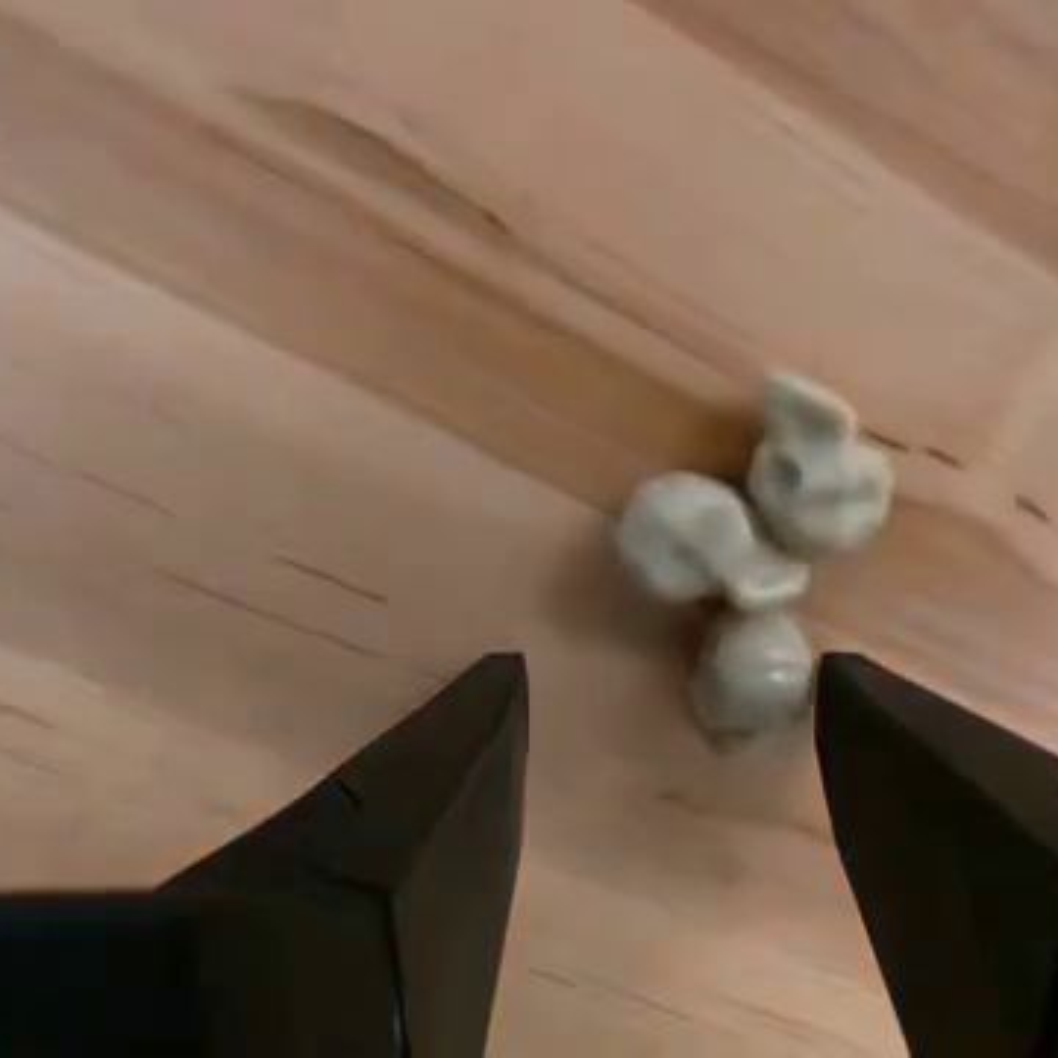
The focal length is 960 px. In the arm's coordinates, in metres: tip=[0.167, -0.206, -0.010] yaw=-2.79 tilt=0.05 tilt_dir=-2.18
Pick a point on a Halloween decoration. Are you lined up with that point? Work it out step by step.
Halloween decoration: pixel (742, 559)
Where the gripper would land: (687, 689)
Offset right in the image ≈ 0.005 m
Offset up in the image ≈ 0.017 m
Image right, in the arm's axes = (cos(yaw), sin(yaw)) = (cos(-2.79), sin(-2.79)) = (-0.939, -0.344)
Image up, in the arm's axes = (-sin(yaw), cos(yaw)) = (0.344, -0.939)
Move = offset right × image right + offset up × image up = 0.005 × (-0.939, -0.344) + 0.017 × (0.344, -0.939) = (0.001, -0.018) m
Target = tip + move = (0.167, -0.206) + (0.001, -0.018) = (0.168, -0.224) m
Length of the move = √(0.001² + (-0.018)²) = 0.018 m
Lined up (within 0.02 m)? 0.018 < 0.02, so yes
